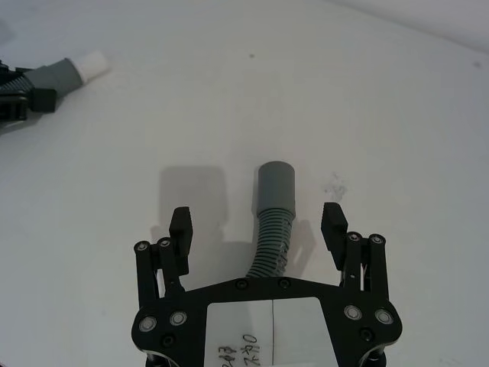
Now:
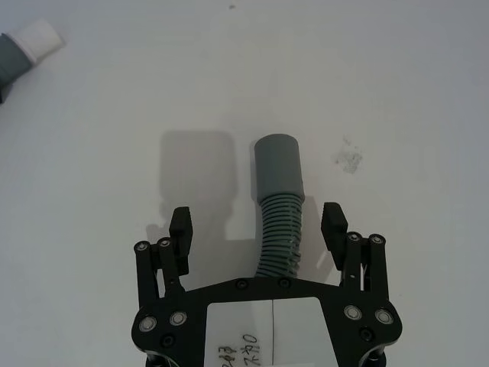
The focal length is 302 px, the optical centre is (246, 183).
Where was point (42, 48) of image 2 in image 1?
[92, 72]
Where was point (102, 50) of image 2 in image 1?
[140, 79]
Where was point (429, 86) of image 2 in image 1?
[408, 138]
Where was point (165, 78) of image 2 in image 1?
[189, 107]
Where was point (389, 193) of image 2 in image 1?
[367, 221]
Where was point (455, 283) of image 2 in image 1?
[417, 304]
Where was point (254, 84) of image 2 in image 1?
[263, 120]
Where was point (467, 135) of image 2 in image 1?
[437, 182]
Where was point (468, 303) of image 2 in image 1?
[426, 322]
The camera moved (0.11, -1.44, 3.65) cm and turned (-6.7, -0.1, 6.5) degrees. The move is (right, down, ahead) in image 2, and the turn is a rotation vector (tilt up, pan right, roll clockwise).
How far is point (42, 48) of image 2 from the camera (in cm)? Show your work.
Match in image 1: (92, 72)
Lens distortion: small
With the camera's turn undone = (92, 72) rotated by (6.7, 0.1, -6.5) degrees = (71, 50)
Parallax in x = 71 − 42 = 29 px
Pixels from centre = 71 − 246 = -175 px
Depth = (focal length × move right − pixels from centre × move ahead) ÷ parallax = (302 × 0.11 − (-175) × 3.65) ÷ 29 = (33.22 − (-638.75)) ÷ 29 = 671.97 ÷ 29 = 23.2 cm
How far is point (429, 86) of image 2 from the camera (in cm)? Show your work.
Match in image 1: (408, 138)
Lens distortion: small
With the camera's turn undone = (408, 138) rotated by (6.7, 0.1, -6.5) degrees = (405, 82)
Parallax in x = 405 − 429 = -24 px
Pixels from centre = 405 − 246 = 159 px
Depth = (focal length × move right − pixels from centre × move ahead) ÷ parallax = (302 × 0.11 − 159 × 3.65) ÷ (-24) = (33.22 − 580.35) ÷ (-24) = -547.13 ÷ (-24) = 22.8 cm
